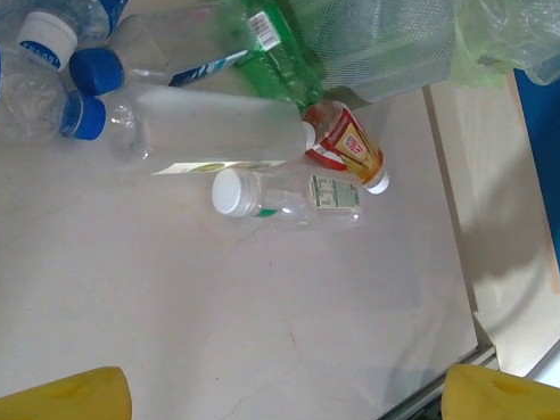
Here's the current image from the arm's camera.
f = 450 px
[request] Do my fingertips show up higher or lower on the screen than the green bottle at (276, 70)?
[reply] Lower.
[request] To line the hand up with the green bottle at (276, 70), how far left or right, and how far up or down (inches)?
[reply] Left: 0.3 inches and up: 0.8 inches.
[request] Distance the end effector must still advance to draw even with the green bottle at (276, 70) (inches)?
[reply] About 14.6 inches.
